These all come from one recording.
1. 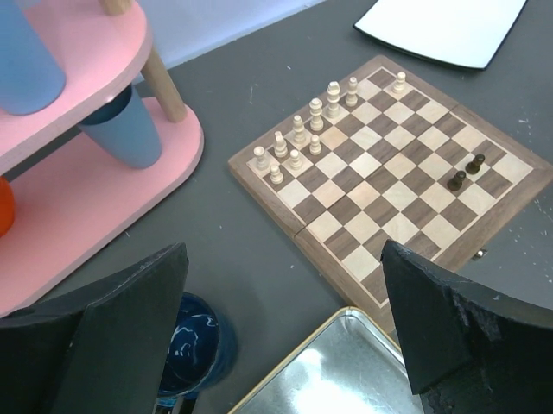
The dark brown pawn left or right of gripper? right
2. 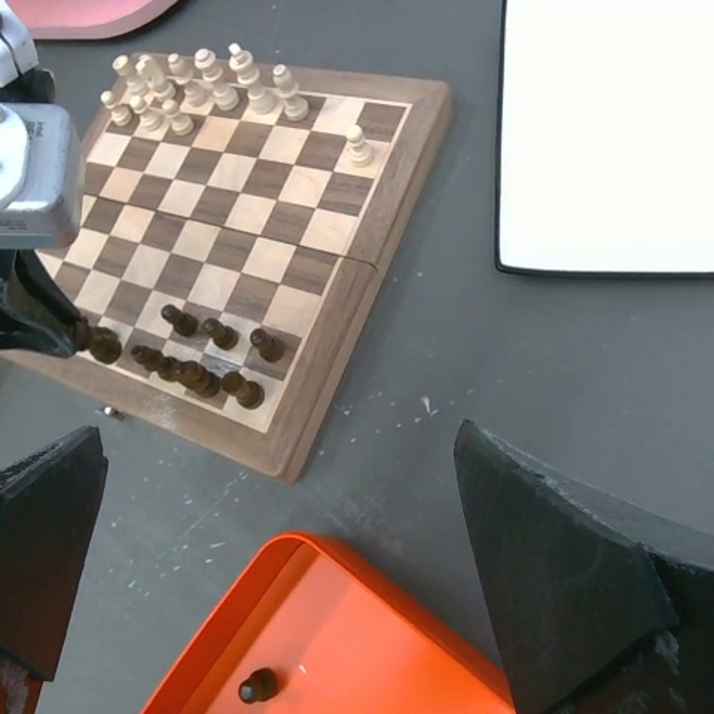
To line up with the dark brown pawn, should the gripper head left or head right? left
